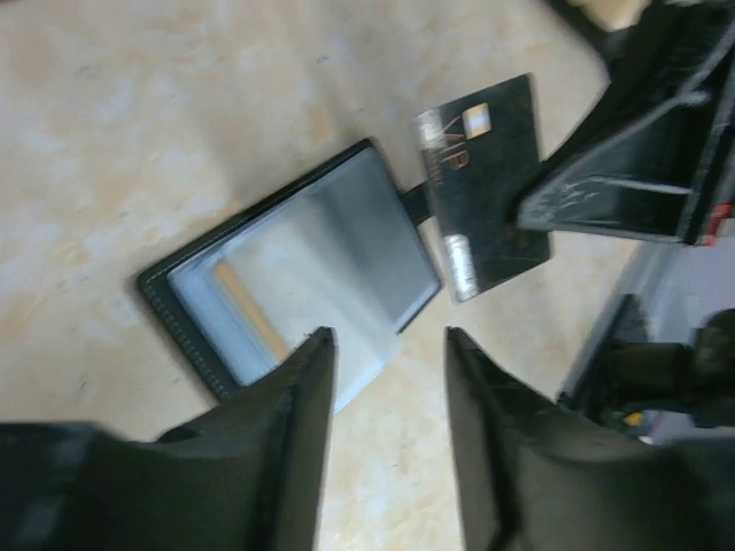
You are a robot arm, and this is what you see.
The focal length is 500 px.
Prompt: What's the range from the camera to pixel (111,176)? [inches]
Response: Roughly 7.7 inches from the viewpoint.

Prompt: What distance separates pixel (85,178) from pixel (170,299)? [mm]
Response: It comes to 55 millimetres.

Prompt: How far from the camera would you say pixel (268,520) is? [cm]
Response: 6.8 centimetres or so.

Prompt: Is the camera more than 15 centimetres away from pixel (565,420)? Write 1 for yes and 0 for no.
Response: 0

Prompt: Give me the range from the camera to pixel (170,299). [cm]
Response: 19.9 centimetres, roughly.

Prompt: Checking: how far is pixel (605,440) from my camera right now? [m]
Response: Pixel (605,440) sits about 0.067 metres away.

